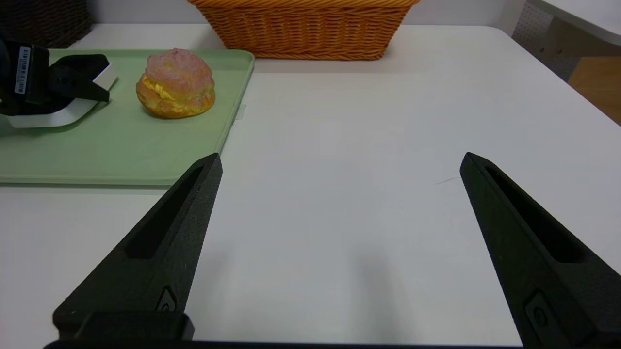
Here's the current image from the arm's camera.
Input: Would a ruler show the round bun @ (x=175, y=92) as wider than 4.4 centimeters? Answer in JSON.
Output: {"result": true}
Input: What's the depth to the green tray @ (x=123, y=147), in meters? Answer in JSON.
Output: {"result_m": 0.301}
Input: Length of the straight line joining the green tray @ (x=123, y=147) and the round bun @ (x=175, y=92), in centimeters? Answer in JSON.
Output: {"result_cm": 7.3}
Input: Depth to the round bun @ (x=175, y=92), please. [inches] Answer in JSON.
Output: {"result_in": 12.4}
